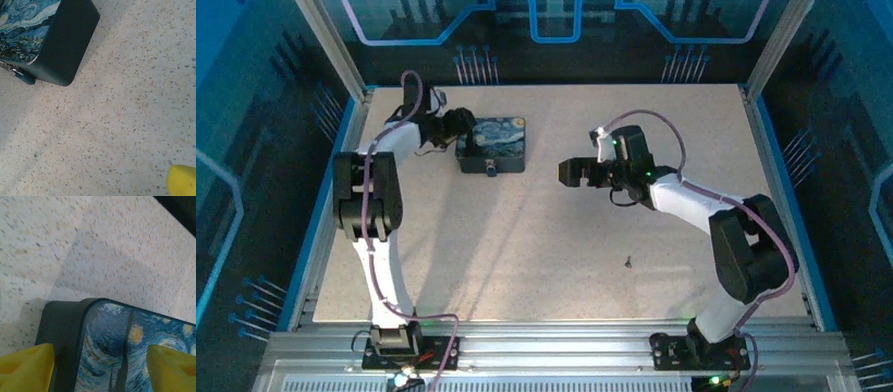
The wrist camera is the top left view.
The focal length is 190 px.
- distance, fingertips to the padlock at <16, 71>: 21 centimetres.
